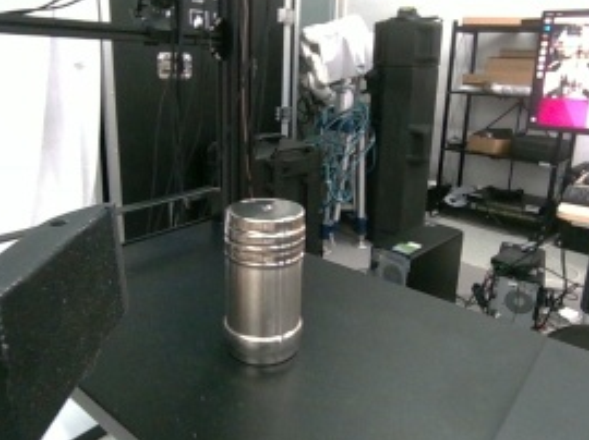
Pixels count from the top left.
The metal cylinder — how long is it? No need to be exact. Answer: roughly 3 inches
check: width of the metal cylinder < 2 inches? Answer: yes
